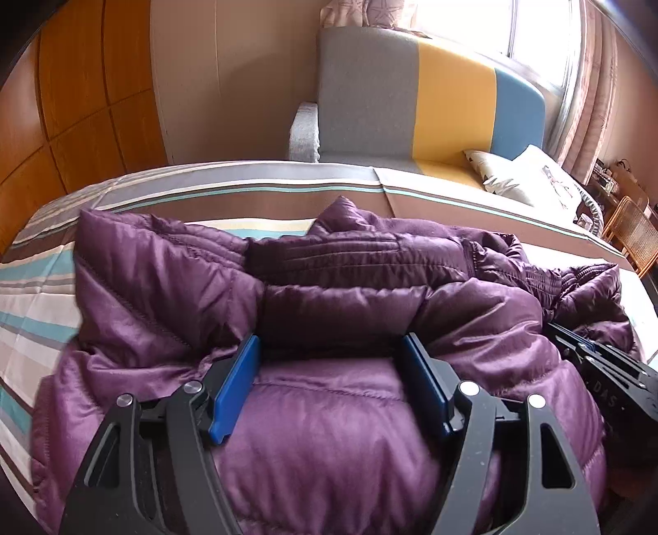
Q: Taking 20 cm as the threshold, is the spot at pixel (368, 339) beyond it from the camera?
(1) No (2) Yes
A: 1
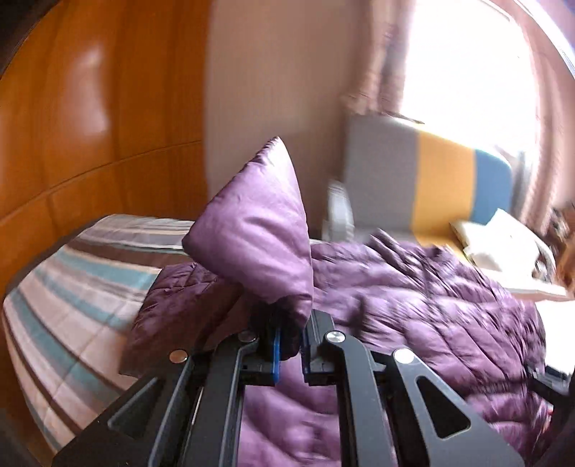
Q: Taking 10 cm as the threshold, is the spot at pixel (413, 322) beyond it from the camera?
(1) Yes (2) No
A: 1
